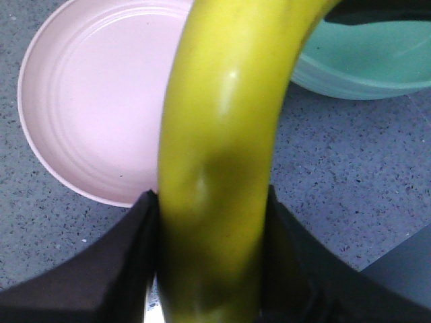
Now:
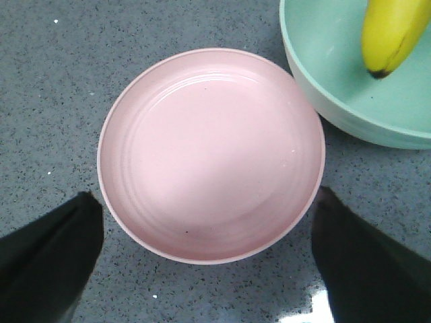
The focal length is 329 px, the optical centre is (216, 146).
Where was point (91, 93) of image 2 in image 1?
[13, 17]
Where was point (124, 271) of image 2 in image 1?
[50, 215]
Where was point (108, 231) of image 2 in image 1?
[32, 173]
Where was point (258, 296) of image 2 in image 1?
hidden
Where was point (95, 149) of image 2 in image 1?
[16, 82]
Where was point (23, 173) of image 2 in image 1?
out of view
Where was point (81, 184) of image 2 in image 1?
[0, 120]
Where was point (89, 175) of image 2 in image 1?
[9, 112]
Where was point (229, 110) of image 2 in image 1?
[172, 50]
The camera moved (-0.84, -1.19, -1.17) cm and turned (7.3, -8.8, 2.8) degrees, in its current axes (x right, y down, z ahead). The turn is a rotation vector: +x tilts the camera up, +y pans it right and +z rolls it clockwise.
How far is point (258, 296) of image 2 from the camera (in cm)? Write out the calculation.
Match in image 1: hidden, so can't triangulate
Depth by eye ~ 26.4 cm
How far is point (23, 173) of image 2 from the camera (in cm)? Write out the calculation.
Match in image 1: out of view, so can't triangulate
Depth by eye ~ 32.9 cm
